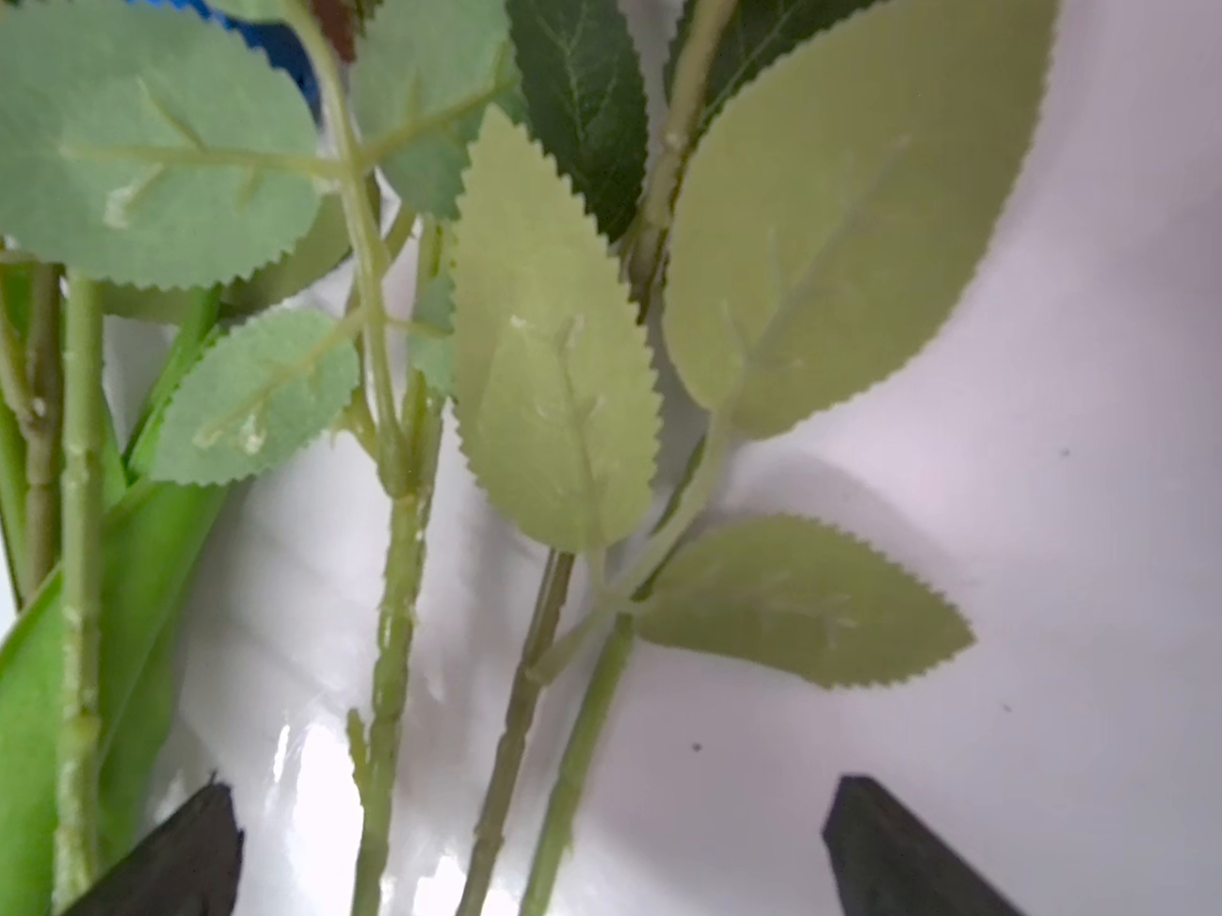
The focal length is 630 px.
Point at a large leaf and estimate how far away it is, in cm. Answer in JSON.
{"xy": [102, 124], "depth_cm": 7.3}
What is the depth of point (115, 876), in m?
0.077
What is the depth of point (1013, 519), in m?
0.101
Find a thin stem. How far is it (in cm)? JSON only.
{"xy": [597, 700], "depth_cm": 10.9}
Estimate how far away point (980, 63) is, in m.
0.069
